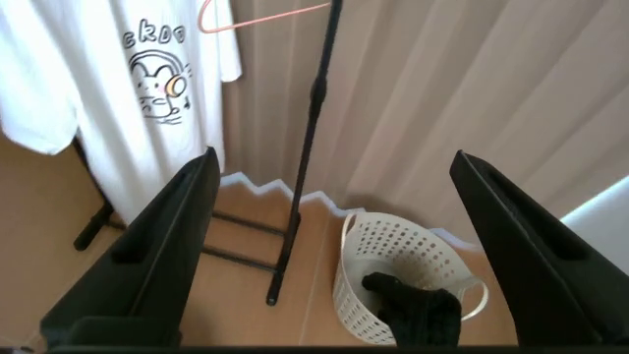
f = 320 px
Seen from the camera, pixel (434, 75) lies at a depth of 0.89 metres.
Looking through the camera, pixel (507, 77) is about 0.84 metres away.
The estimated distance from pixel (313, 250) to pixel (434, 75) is 0.83 metres.
